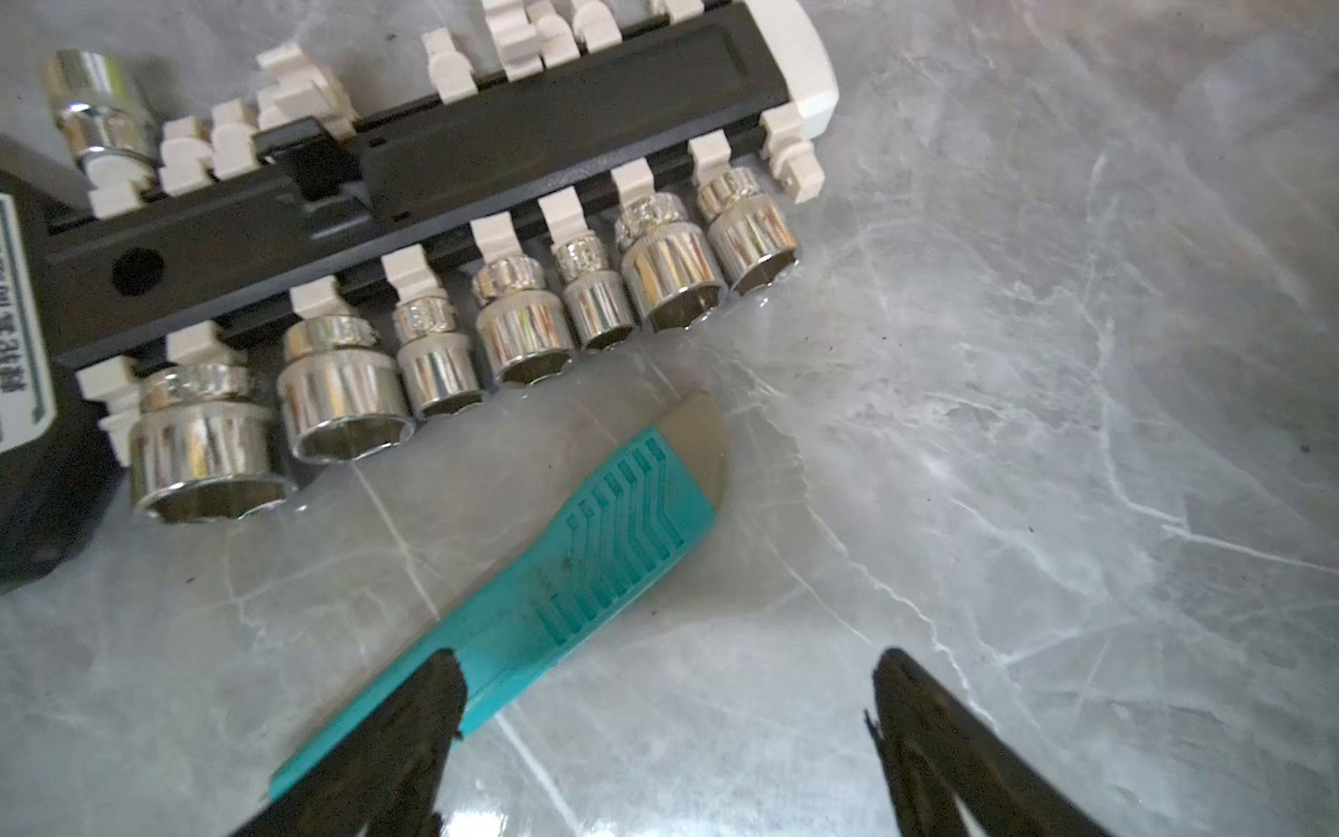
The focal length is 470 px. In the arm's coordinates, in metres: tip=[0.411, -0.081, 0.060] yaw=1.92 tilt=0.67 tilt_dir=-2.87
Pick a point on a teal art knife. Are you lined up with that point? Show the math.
Teal art knife: pixel (580, 573)
Going straight down, the gripper lands at: (657, 625)
Gap right in the picture ≈ -0.022 m
Gap up in the picture ≈ 0.015 m
Picture right, in the arm's axes = (cos(yaw), sin(yaw)) = (cos(1.92), sin(1.92)) = (-0.342, 0.940)
Picture up, in the arm's axes = (-sin(yaw), cos(yaw)) = (-0.940, -0.342)
Move = gap right · picture right + gap up · picture up = -0.022 · (-0.342, 0.940) + 0.015 · (-0.940, -0.342) = (-0.007, -0.026) m
Goal = tip + move = (0.411, -0.081) + (-0.007, -0.026) = (0.404, -0.107) m
Length of the move = √((-0.007)² + (-0.026)²) = 0.027 m
Lined up (within 0.02 m)? 0.027 ≥ 0.02, so no
